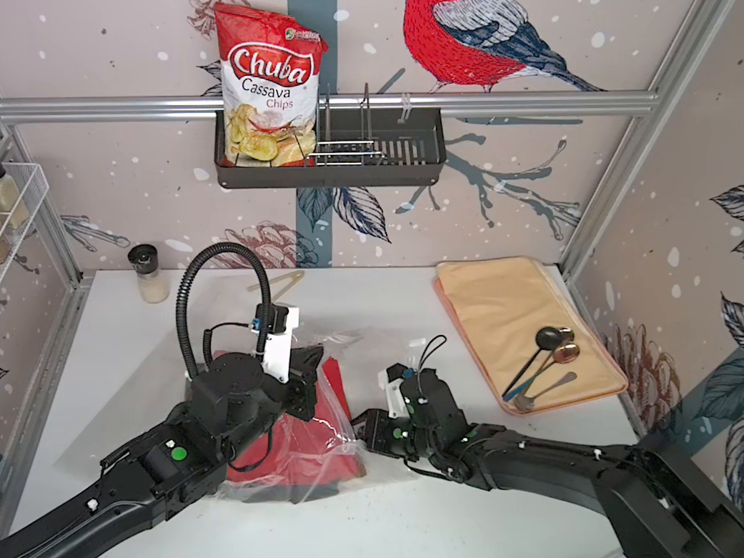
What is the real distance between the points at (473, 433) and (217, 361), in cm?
37.6
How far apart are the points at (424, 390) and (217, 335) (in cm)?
29.1
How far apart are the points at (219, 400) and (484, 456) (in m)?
0.349
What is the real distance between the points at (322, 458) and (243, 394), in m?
0.291
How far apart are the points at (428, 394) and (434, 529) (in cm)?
29.4
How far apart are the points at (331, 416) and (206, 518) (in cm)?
29.9
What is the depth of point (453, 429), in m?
0.720
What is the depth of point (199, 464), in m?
0.531
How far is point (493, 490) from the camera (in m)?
0.646
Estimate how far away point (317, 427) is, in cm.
76.4
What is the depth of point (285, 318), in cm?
60.9
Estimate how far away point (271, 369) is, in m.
0.631
